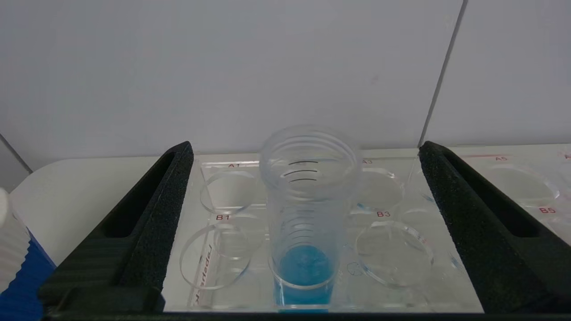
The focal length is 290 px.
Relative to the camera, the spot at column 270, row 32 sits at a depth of twenty-two centimetres.
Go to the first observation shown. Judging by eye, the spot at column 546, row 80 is twenty-four centimetres from the camera.
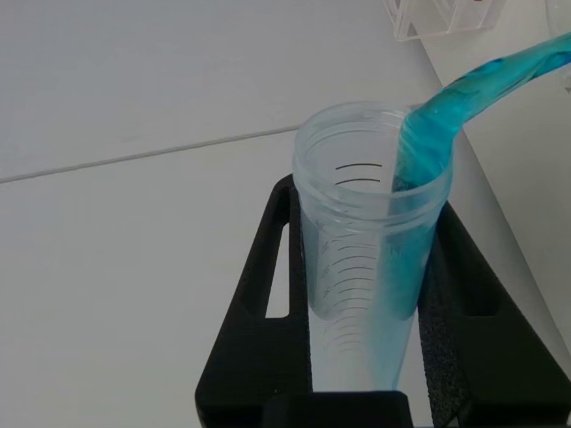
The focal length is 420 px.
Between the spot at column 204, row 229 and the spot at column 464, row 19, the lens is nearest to the spot at column 464, row 19.
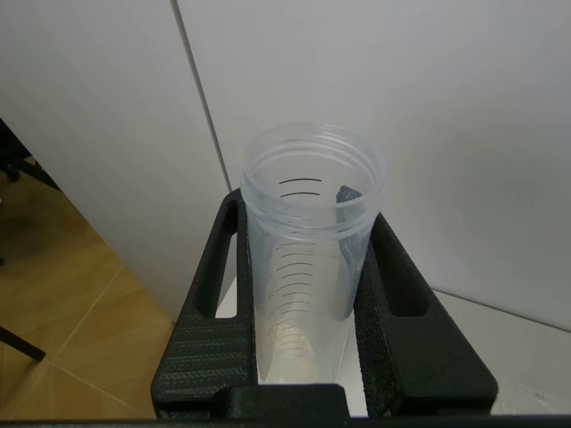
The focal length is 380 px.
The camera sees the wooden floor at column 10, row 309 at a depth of one hundred thirty-five centimetres.
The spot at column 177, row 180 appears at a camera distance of fifty centimetres.
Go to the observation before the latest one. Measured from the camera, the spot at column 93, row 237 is thirty-four centimetres away.
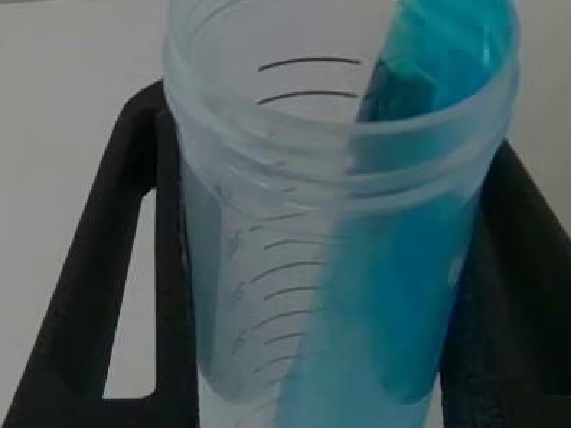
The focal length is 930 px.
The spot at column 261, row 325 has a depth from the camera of eleven centimetres.
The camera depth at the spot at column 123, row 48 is thirty-seven centimetres.
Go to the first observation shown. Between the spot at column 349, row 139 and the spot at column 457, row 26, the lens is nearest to the spot at column 457, row 26.
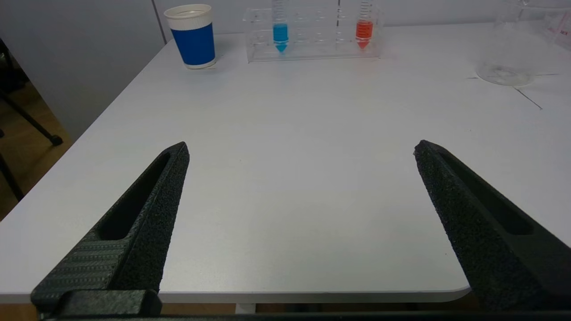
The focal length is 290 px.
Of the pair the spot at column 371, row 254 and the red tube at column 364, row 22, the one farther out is the red tube at column 364, row 22.
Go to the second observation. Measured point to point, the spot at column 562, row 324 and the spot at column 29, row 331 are thirty-nine centimetres apart.
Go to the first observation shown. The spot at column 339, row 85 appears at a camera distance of twenty-four centimetres.
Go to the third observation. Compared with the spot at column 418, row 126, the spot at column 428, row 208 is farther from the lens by six centimetres.
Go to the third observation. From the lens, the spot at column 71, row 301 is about one hundred thirty-four centimetres away.
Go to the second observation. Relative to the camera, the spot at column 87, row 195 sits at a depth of thirty-six centimetres.
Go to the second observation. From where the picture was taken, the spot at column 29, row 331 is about thirty-one centimetres away.
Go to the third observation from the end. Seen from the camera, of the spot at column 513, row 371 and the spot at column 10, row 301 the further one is the spot at column 10, row 301.
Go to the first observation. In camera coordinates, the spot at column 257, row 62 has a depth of twenty-three centimetres.
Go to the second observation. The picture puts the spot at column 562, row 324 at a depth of thirty-one centimetres.
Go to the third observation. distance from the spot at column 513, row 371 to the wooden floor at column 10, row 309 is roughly one hundred fifty-seven centimetres
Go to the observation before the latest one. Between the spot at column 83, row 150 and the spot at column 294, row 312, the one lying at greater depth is the spot at column 83, row 150.
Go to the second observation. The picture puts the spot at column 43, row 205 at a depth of thirty-five centimetres.
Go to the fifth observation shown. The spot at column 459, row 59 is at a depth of forty-nine centimetres.
